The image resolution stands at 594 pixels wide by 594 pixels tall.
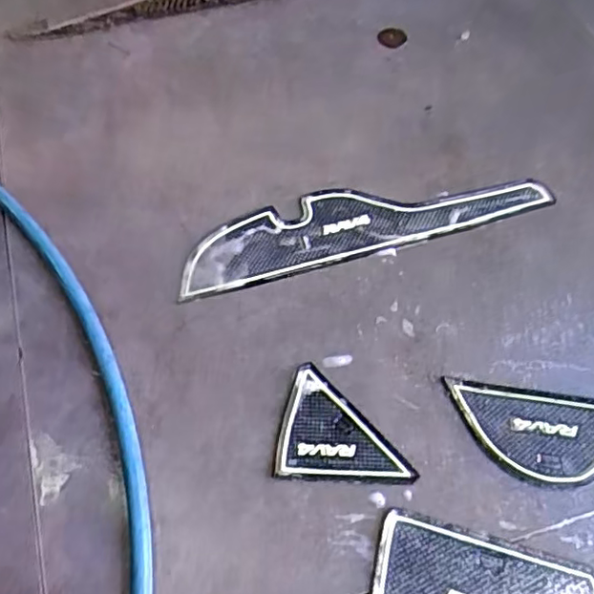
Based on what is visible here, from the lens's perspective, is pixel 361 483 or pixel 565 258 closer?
pixel 361 483

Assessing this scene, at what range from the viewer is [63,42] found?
63.4cm

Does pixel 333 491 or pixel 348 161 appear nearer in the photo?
pixel 333 491

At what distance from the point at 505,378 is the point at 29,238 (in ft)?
1.294

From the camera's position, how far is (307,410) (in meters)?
0.441

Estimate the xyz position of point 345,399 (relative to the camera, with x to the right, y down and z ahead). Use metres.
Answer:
(0.035, 0.075, 0.446)

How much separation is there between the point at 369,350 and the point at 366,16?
1.268 ft

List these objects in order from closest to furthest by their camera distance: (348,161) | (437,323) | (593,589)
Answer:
(593,589)
(437,323)
(348,161)

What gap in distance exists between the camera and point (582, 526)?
0.405 m

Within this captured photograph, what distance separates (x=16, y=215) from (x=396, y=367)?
0.335 metres

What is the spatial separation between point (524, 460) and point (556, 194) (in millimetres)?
244

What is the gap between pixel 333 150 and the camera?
0.560 metres

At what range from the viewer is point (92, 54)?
2.027 feet

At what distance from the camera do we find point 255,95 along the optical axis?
0.602 m

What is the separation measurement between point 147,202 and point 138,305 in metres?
0.100

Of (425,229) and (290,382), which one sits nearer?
(290,382)

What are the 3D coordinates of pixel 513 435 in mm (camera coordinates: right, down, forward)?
(153, 98, 434)

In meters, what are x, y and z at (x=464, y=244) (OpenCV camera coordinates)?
(0.141, -0.044, 0.515)

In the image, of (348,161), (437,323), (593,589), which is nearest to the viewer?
(593,589)

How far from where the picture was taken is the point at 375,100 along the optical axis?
602 millimetres

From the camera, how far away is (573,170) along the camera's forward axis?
551mm

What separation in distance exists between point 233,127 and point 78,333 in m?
0.243

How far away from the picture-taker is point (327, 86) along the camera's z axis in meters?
0.593
